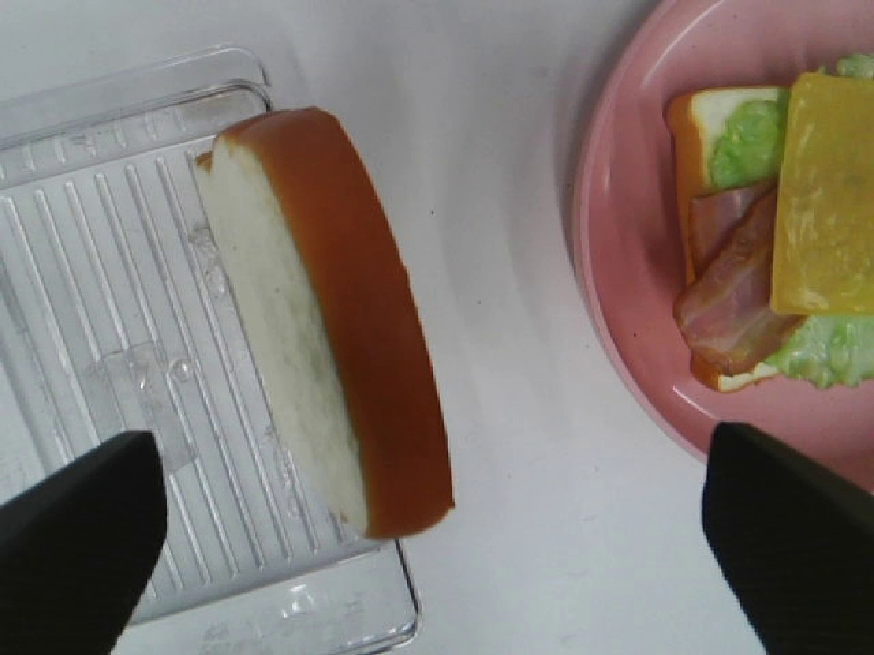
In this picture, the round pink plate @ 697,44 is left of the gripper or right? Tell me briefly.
Relative to my fingers, the round pink plate @ 697,44 is on my right.
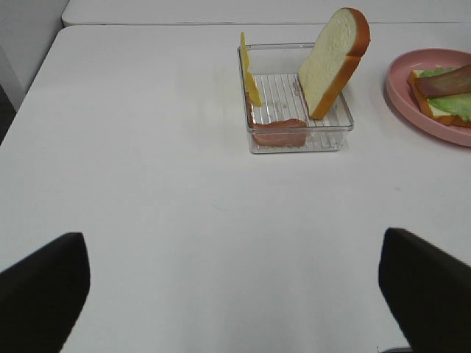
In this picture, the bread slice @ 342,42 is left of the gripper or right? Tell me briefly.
Relative to my fingers, the bread slice @ 342,42 is on my right.
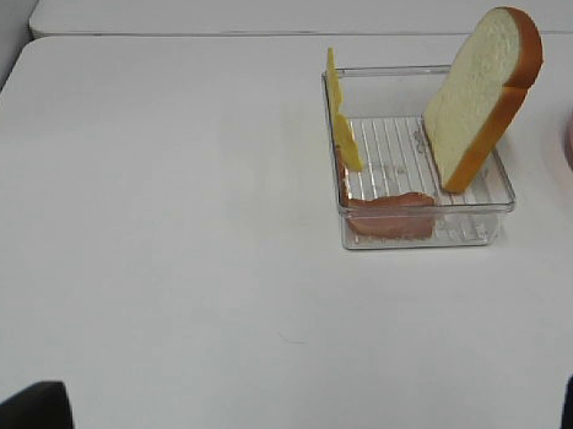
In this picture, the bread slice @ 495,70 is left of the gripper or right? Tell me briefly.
Relative to my fingers, the bread slice @ 495,70 is on my right.
